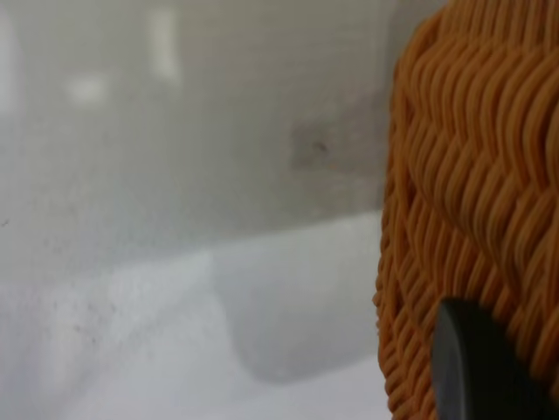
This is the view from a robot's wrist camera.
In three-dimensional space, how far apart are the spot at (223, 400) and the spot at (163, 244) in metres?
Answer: Approximately 0.089 m
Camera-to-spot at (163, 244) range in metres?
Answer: Approximately 0.233 m
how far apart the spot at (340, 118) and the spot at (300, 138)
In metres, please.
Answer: Approximately 0.021 m
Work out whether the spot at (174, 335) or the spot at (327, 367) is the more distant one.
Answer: The spot at (327, 367)
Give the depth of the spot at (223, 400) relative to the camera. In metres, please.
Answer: Approximately 0.267 m
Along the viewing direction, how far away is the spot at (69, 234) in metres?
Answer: Approximately 0.217 m
